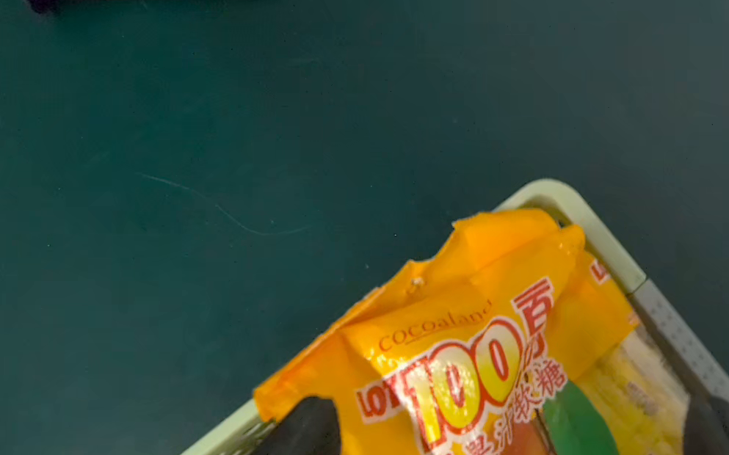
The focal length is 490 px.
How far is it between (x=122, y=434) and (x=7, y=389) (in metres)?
0.063

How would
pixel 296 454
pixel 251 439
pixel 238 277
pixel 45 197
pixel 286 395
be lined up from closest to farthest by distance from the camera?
1. pixel 296 454
2. pixel 286 395
3. pixel 251 439
4. pixel 238 277
5. pixel 45 197

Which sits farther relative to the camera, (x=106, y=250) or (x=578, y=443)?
(x=106, y=250)

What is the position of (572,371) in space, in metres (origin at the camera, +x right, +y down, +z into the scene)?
(0.071, 0.047, 0.166)

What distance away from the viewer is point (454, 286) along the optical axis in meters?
0.185

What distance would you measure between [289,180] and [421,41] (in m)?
0.133

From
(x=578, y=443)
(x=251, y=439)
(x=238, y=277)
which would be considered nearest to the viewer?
(x=578, y=443)

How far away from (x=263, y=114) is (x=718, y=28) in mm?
356

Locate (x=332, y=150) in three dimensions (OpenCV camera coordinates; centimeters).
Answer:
(-1.8, -4.9, 34.2)

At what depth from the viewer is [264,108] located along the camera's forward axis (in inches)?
14.04

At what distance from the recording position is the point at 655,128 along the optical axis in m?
0.314

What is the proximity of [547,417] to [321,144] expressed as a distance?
9.07 inches

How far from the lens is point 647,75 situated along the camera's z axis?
0.327m

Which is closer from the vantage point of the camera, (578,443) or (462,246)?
(578,443)

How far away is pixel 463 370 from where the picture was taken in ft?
0.545

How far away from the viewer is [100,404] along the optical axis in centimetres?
31.8

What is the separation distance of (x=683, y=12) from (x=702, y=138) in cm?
11.0

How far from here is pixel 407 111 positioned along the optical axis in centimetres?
34.3

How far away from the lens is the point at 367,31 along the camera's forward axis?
36.5 cm

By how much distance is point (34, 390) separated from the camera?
32.5 centimetres

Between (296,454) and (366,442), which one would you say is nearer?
(296,454)

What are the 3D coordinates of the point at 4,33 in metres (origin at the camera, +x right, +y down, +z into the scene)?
(-0.233, -0.126, 0.395)

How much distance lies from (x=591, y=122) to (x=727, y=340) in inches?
6.23
